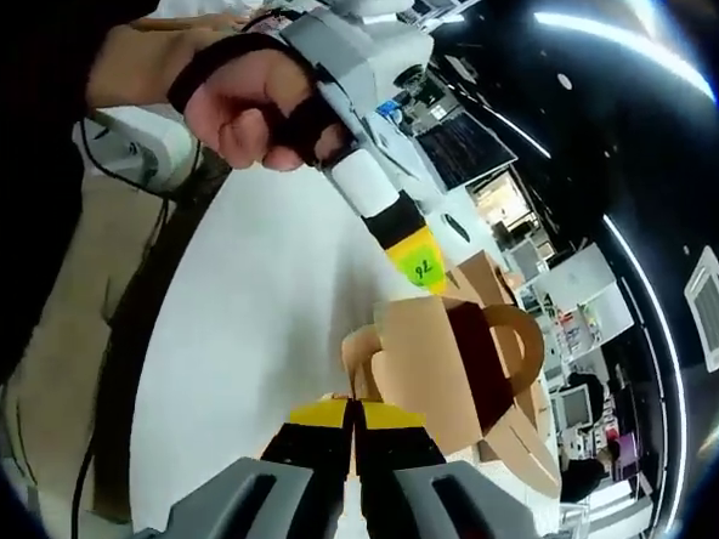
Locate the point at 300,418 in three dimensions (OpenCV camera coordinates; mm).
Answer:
(-22, 56, 84)

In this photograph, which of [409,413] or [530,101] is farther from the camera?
[530,101]

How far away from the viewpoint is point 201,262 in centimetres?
14.0

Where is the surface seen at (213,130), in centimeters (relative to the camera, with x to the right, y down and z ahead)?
(-8.1, -7.9, 11.1)

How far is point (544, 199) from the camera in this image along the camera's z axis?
415.1 cm

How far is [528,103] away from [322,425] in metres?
4.84

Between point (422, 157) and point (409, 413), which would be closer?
point (409, 413)

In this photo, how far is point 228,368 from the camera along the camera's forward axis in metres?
0.12

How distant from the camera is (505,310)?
0.16m

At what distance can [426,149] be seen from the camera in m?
0.76

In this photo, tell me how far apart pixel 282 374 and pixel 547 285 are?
529.4 centimetres

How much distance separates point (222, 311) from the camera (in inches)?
5.37

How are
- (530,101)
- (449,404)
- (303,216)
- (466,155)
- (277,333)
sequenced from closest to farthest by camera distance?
(449,404), (277,333), (303,216), (466,155), (530,101)

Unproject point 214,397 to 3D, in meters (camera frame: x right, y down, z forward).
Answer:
(-0.076, 0.067, 0.107)

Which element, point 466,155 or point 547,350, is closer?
point 466,155

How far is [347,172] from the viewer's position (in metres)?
0.11

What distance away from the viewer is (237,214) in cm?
18.0

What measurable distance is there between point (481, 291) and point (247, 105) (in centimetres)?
34.1

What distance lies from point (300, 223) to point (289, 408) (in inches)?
6.13

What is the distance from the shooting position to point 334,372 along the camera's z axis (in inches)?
6.71

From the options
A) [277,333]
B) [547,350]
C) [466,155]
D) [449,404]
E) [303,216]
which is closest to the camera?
[449,404]

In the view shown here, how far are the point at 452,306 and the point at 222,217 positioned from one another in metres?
0.18

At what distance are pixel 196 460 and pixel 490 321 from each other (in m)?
0.21
